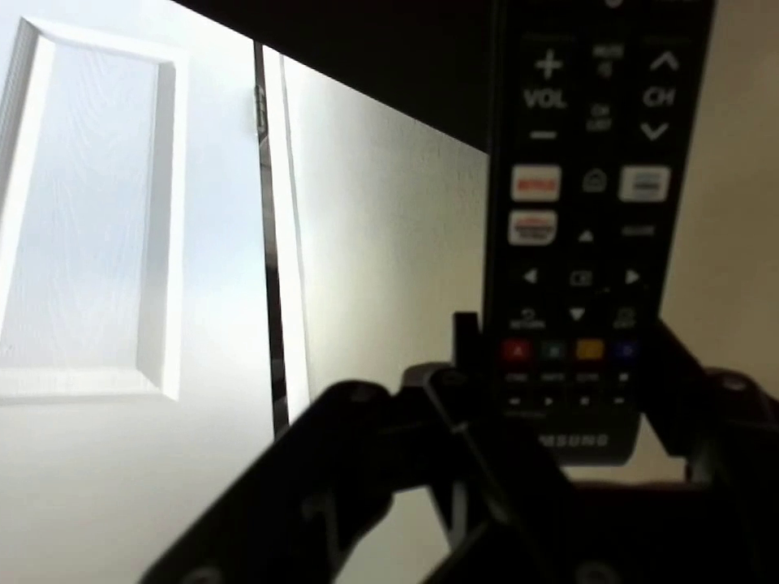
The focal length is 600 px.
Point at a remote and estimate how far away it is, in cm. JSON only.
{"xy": [589, 211], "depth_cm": 13.6}
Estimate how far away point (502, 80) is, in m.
0.124
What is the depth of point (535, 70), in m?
0.123
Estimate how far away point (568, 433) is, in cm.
16.1
